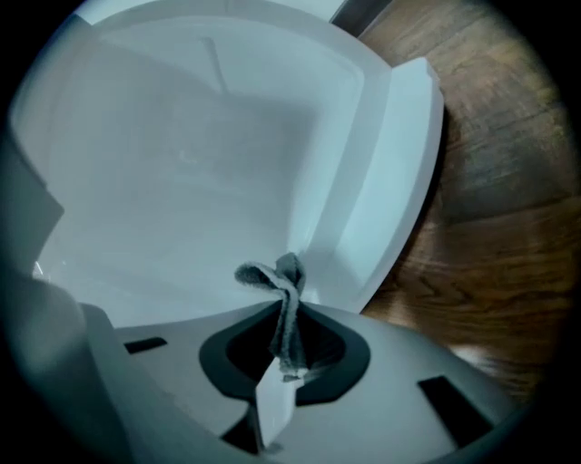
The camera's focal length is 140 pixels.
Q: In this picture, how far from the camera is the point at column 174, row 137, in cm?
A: The depth is 15.3 cm.
